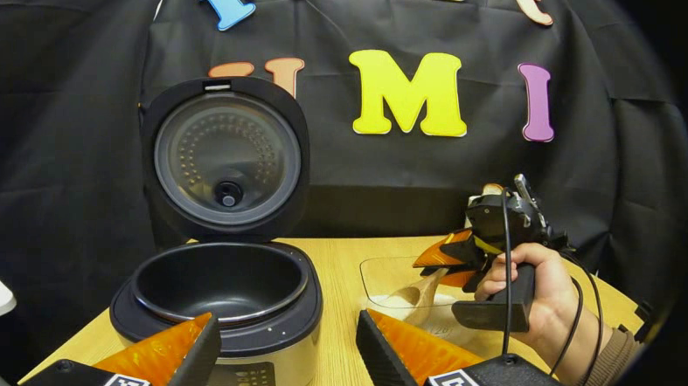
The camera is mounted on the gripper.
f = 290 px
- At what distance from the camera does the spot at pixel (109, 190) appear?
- roughly 65.4 cm
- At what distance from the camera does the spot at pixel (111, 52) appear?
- roughly 58.1 cm
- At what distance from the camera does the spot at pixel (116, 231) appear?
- roughly 67.5 cm
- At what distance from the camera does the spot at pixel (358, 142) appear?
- roughly 78.3 cm
